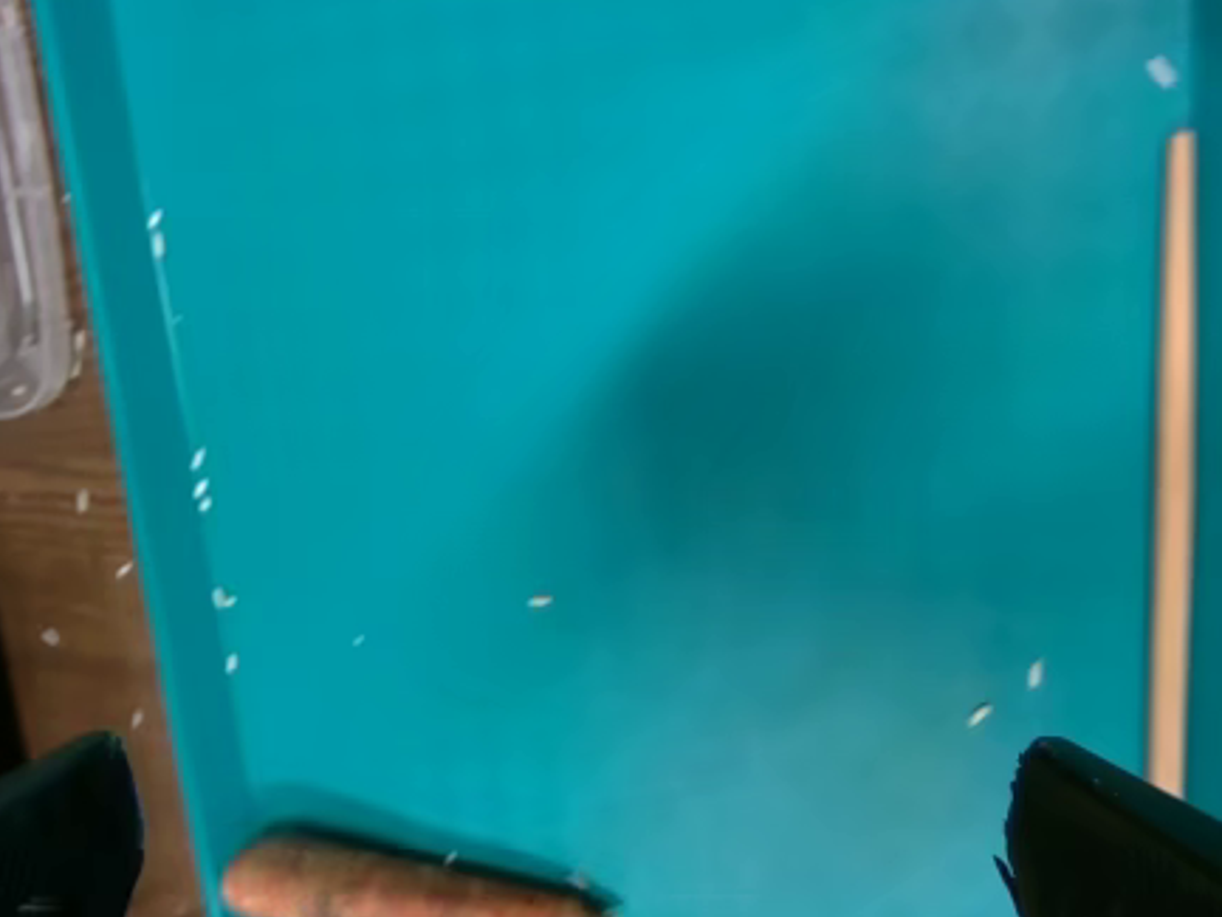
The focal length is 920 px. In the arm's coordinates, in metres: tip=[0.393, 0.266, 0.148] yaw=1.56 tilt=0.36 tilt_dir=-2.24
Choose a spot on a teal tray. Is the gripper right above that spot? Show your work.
Teal tray: at (625, 308)
Where the gripper would land: (743, 470)
Error right in the picture ≈ -0.031 m
Error up in the picture ≈ 0.041 m
Picture right, in the arm's axes = (cos(yaw), sin(yaw)) = (cos(1.56), sin(1.56)) = (0.011, 1.000)
Picture up, in the arm's axes = (-sin(yaw), cos(yaw)) = (-1.000, 0.011)
Move = error right * picture right + error up * picture up = -0.031 * (0.011, 1.000) + 0.041 * (-1.000, 0.011) = (-0.041, -0.031) m
New position = tip + move = (0.393, 0.266) + (-0.041, -0.031) = (0.352, 0.235) m
Distance to move = sqrt((-0.041)^2 + (-0.031)^2) = 0.051 m
Lined up (within 0.02 m)? 0.051 >= 0.02, so no
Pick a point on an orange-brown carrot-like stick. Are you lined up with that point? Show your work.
Orange-brown carrot-like stick: at (317, 881)
Where the gripper would land: (743, 470)
Error right in the picture ≈ -0.122 m
Error up in the picture ≈ -0.136 m
Picture right, in the arm's axes = (cos(yaw), sin(yaw)) = (cos(1.56), sin(1.56)) = (0.011, 1.000)
Picture up, in the arm's axes = (-sin(yaw), cos(yaw)) = (-1.000, 0.011)
Move = error right * picture right + error up * picture up = -0.122 * (0.011, 1.000) + (-0.136) * (-1.000, 0.011) = (0.135, -0.123) m
New position = tip + move = (0.393, 0.266) + (0.135, -0.123) = (0.528, 0.143) m
Distance to move = sqrt(0.135^2 + (-0.123)^2) = 0.183 m
Lined up (within 0.02 m)? 0.183 >= 0.02, so no
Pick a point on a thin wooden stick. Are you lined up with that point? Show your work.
Thin wooden stick: at (1178, 387)
Where the gripper would land: (743, 470)
Error right in the picture ≈ 0.094 m
Error up in the picture ≈ 0.027 m
Picture right, in the arm's axes = (cos(yaw), sin(yaw)) = (cos(1.56), sin(1.56)) = (0.011, 1.000)
Picture up, in the arm's axes = (-sin(yaw), cos(yaw)) = (-1.000, 0.011)
Move = error right * picture right + error up * picture up = 0.094 * (0.011, 1.000) + 0.027 * (-1.000, 0.011) = (-0.026, 0.094) m
New position = tip + move = (0.393, 0.266) + (-0.026, 0.094) = (0.367, 0.360) m
Distance to move = sqrt((-0.026)^2 + 0.094^2) = 0.098 m
Lined up (within 0.02 m)? 0.098 >= 0.02, so no
